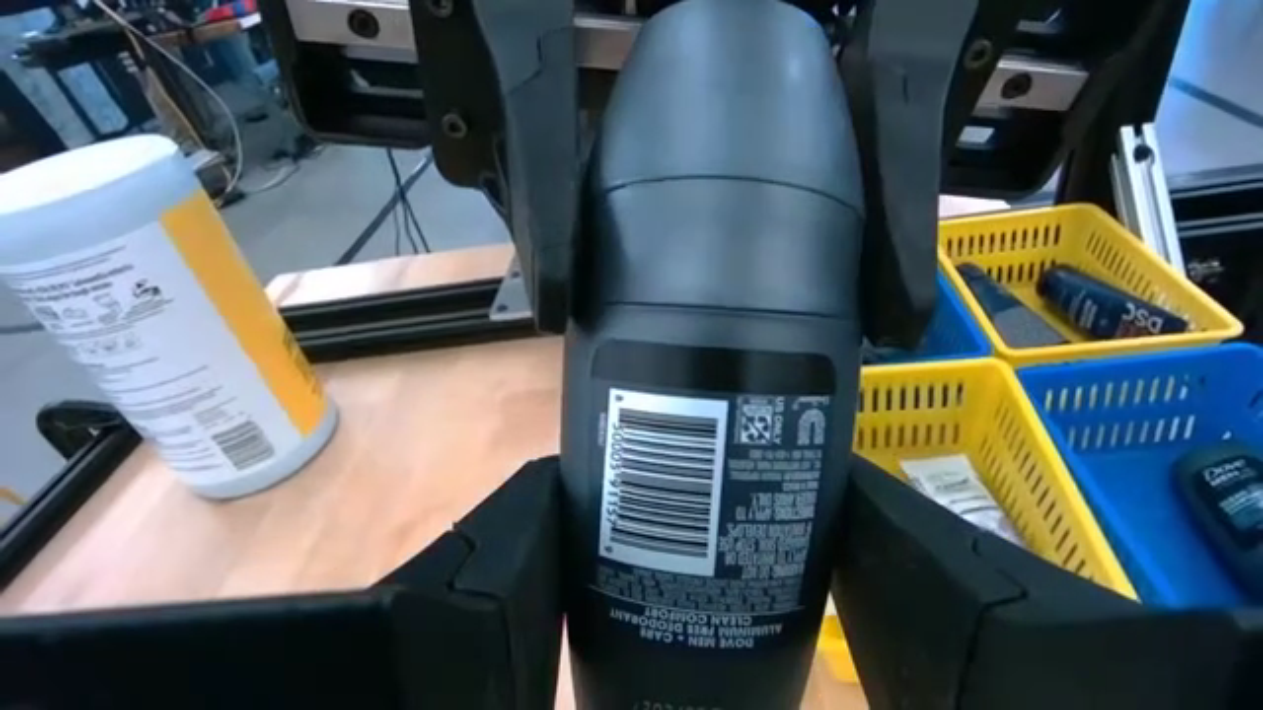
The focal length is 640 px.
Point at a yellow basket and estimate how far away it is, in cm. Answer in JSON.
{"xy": [1015, 243], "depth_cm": 43.8}
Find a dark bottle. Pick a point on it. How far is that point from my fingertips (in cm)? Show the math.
Where the fingertips would meet: at (696, 473), depth ~ 11.0 cm
Dark bottle: at (713, 336), depth ~ 7.8 cm
Forward = object depth - fingertip depth = 7.8 - 11.0 = -3.2 cm
Right of the fingertips ~ -0.1 cm
Down from the fingertips ~ -2.2 cm
Distance = sqrt(forward**2 + right**2 + down**2) = sqrt((-3.2)**2 + (-0.1)**2 + (-2.2)**2) = 3.9 cm
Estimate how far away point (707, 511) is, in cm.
7.9
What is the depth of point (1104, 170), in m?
0.41
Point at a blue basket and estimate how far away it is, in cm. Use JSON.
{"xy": [1137, 407], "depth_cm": 31.8}
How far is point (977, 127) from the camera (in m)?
0.16
